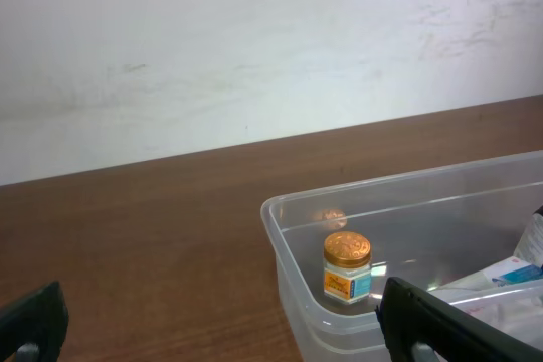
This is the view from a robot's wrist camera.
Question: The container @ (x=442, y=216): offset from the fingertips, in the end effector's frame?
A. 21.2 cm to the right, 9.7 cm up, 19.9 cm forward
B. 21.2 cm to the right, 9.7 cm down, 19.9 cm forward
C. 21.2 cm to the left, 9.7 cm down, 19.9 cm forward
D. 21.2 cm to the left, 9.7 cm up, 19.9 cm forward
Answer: B

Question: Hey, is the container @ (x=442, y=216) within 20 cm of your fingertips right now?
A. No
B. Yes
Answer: A

